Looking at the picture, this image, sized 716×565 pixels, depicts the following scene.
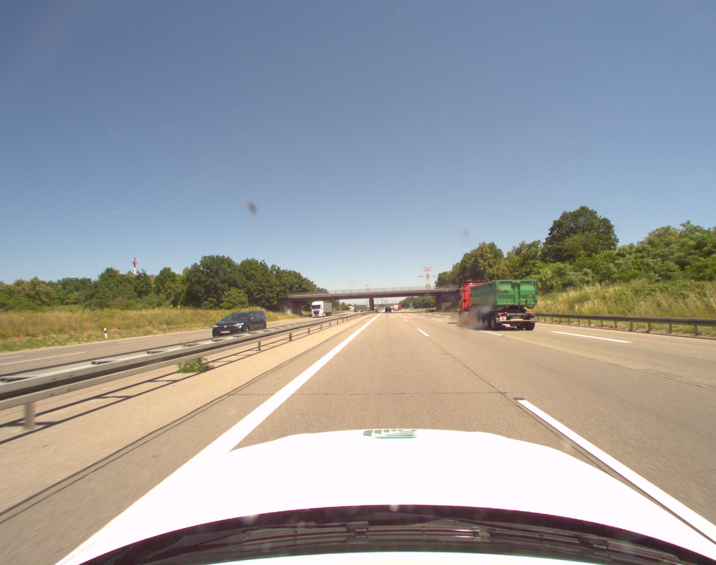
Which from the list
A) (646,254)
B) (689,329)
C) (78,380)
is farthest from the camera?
(646,254)

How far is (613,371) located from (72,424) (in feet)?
32.7

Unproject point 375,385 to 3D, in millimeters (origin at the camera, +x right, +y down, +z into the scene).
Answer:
(369, 1995, 6355)

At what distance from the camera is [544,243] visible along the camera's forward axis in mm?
70301

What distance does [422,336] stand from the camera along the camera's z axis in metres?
16.9

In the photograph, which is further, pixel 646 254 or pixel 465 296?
pixel 646 254

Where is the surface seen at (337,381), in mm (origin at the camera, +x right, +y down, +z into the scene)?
(-400, 2065, 6923)

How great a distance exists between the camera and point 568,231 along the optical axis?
67.5m

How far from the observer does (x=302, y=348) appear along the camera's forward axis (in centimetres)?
1280

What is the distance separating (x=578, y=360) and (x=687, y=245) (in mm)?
39608

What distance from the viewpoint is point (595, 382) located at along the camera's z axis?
5964mm

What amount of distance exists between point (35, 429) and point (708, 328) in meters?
23.0

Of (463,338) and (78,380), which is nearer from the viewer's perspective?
(78,380)

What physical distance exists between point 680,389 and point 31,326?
3785 cm

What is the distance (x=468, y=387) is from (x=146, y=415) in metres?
5.27

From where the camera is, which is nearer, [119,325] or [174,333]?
[119,325]

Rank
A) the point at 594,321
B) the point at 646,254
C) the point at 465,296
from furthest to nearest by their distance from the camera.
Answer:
1. the point at 646,254
2. the point at 465,296
3. the point at 594,321

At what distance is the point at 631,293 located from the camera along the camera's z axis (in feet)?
75.6

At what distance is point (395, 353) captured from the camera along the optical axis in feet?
35.6

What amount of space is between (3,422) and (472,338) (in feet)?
47.7

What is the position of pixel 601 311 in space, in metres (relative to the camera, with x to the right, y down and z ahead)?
(18.51, 2.17, 23.46)

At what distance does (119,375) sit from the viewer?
18.9ft

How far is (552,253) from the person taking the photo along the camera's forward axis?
222 feet
